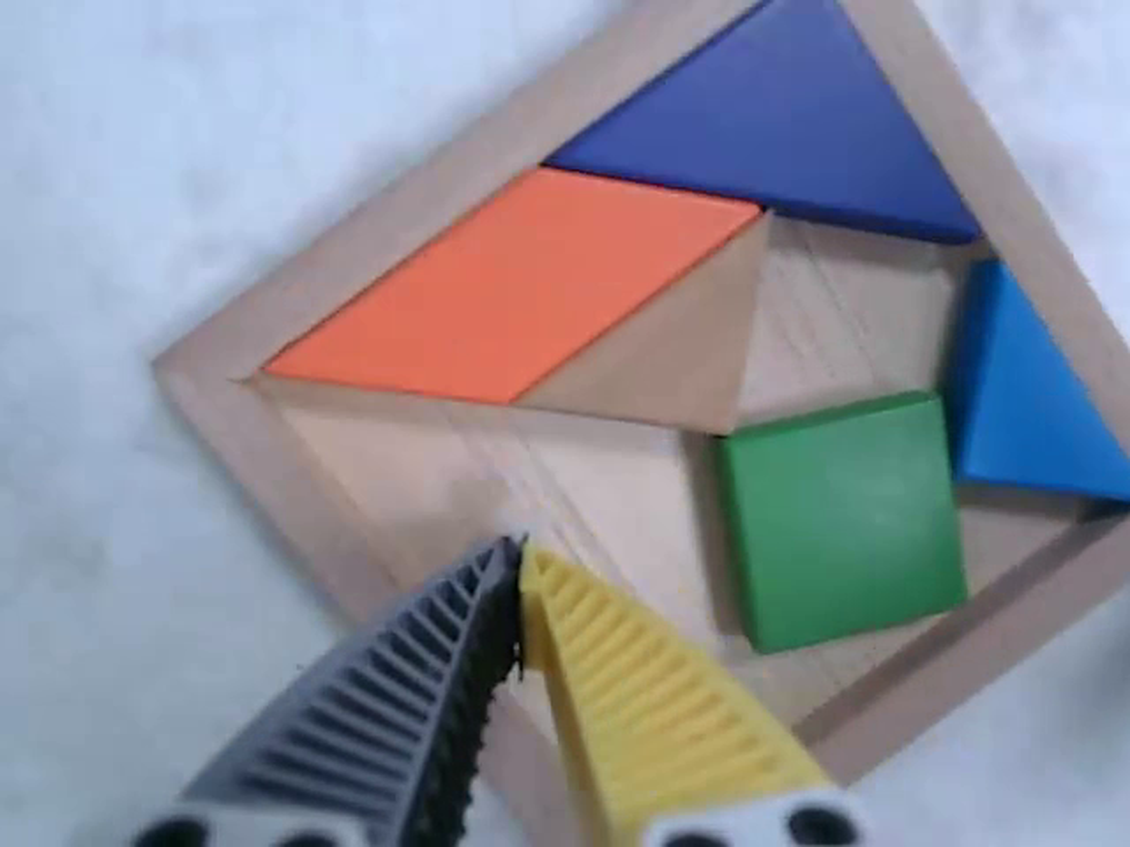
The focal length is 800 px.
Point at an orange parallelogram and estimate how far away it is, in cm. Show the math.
Location: (514, 284)
Opposite edges: (461, 220), (564, 361)
Size in the image = √((564 − 461)² + (361 − 220)²) = 175 px
True size ≈ 2.8 cm
Depth = focal length × true size / size in the image = 800 × 2.8 / 175 = 12.8 cm
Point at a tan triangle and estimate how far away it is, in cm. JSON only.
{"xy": [680, 344], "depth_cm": 13.3}
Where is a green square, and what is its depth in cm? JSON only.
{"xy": [839, 512], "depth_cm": 13.6}
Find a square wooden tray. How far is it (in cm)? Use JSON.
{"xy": [214, 378], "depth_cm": 12.6}
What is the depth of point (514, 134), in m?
0.13
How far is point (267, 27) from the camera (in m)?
0.13
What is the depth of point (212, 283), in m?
0.13
